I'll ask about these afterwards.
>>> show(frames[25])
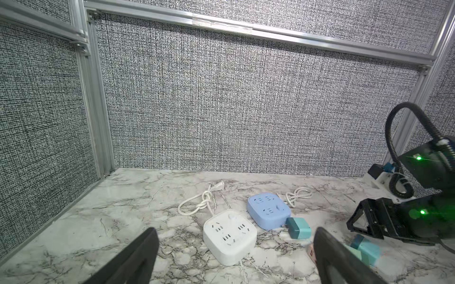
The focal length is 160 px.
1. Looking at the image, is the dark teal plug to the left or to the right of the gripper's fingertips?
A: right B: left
A
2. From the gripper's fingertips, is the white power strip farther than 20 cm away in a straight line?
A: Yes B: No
A
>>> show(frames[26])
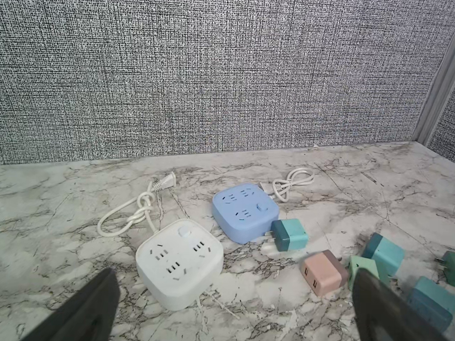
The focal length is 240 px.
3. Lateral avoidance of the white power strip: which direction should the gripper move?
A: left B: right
B
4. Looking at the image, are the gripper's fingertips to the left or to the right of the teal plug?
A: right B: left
B
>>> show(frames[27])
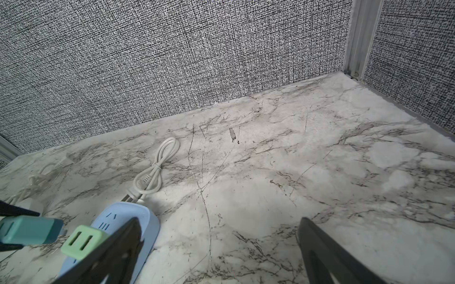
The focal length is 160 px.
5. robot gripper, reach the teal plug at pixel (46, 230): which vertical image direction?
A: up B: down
B
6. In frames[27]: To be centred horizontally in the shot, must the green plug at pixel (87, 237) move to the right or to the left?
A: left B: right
B
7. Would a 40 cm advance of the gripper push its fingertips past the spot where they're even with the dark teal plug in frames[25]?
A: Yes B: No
A
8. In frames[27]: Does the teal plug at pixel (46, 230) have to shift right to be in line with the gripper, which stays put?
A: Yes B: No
A
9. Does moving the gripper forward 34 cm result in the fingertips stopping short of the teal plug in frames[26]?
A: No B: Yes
A
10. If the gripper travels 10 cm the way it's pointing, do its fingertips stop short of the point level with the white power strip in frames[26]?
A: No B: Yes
B
